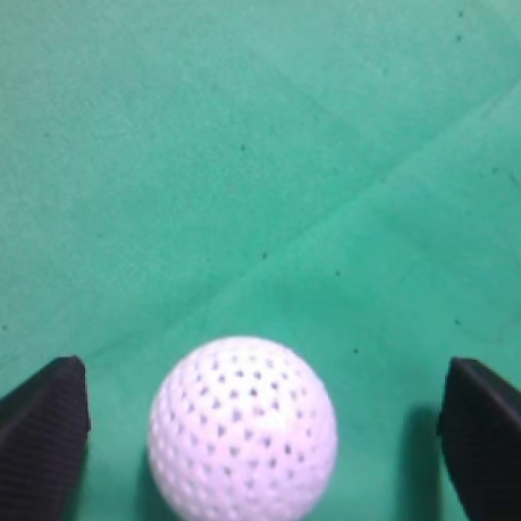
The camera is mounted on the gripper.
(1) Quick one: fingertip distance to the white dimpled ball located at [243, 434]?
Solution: about 19 mm
